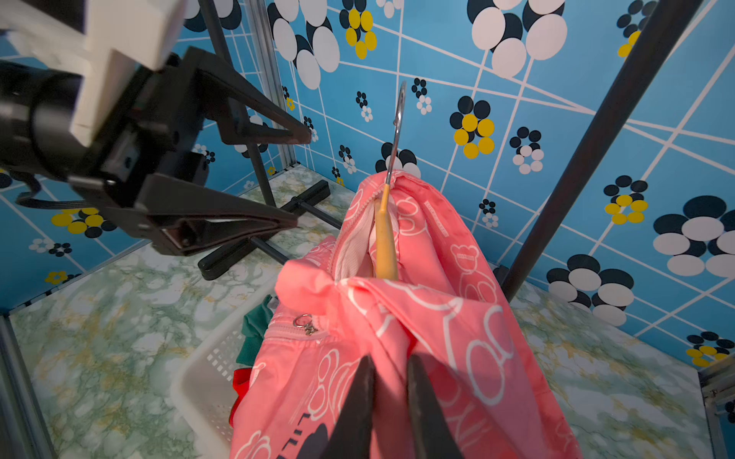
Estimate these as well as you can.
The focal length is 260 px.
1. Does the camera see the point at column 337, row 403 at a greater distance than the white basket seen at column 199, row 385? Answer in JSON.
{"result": false}
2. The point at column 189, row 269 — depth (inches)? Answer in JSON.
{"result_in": 22.6}
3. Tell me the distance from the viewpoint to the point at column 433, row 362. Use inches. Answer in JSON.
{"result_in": 3.8}
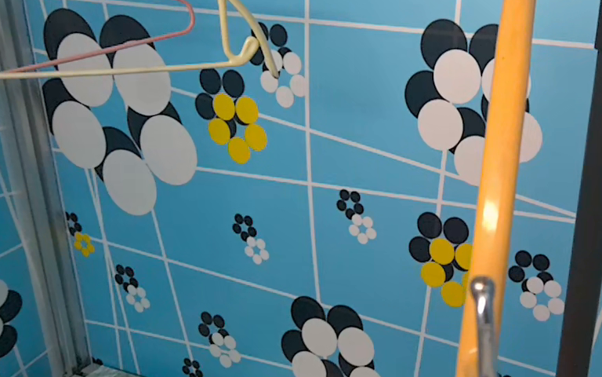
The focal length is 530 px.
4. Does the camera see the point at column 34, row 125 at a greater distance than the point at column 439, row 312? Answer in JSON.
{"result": true}
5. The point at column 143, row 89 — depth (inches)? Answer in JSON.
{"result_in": 32.5}
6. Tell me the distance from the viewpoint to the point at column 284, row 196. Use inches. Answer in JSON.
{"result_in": 29.5}
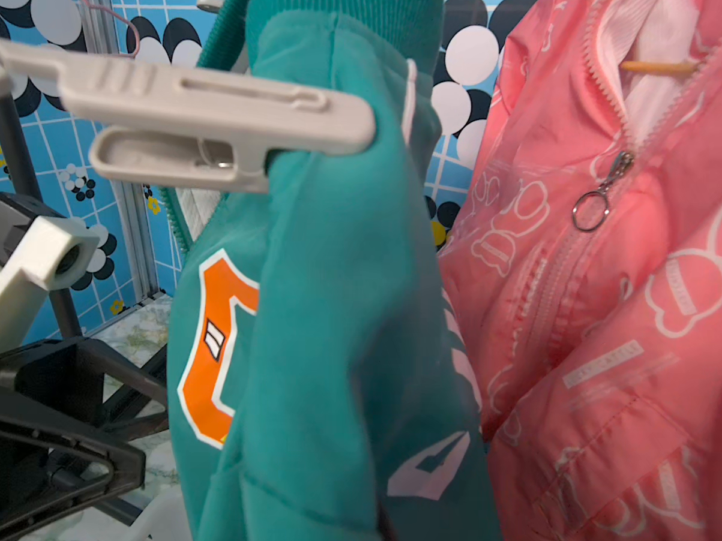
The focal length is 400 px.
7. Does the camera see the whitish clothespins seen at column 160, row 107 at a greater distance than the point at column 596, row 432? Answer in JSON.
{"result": false}
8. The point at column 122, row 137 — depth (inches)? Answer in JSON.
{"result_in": 2.9}
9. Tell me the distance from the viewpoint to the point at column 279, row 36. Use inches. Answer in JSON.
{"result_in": 3.8}
